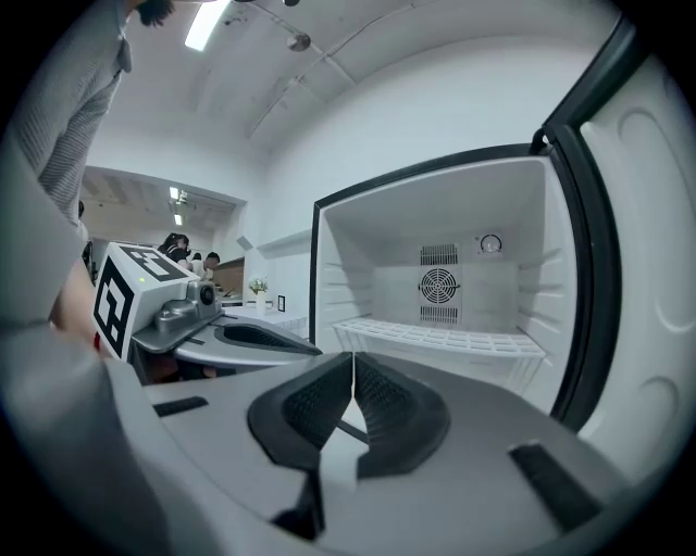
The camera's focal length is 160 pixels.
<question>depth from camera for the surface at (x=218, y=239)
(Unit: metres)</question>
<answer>4.303 m.</answer>
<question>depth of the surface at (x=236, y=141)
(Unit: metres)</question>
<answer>1.682 m.</answer>
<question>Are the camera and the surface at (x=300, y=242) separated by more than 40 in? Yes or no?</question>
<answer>Yes.</answer>
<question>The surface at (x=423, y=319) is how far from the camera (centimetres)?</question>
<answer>38.4 cm.</answer>
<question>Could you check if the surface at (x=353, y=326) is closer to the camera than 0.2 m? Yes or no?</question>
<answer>No.</answer>
